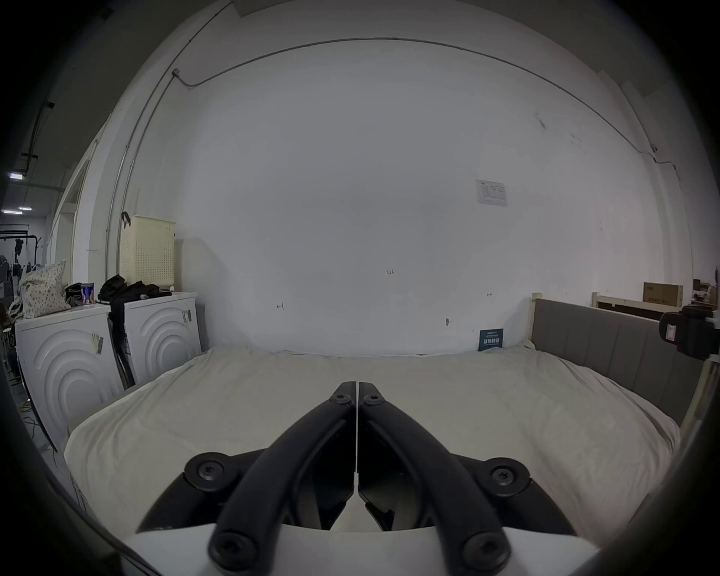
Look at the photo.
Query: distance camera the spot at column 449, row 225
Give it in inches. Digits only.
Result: 44.5
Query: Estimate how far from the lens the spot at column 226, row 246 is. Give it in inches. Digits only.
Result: 48.2
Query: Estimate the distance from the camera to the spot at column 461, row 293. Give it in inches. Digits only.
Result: 45.4
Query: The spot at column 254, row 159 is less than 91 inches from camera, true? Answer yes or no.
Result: yes
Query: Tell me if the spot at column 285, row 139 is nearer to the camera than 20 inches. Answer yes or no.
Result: no
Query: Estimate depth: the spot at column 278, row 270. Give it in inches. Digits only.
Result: 47.6
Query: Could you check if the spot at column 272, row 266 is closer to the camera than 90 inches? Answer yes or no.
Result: yes
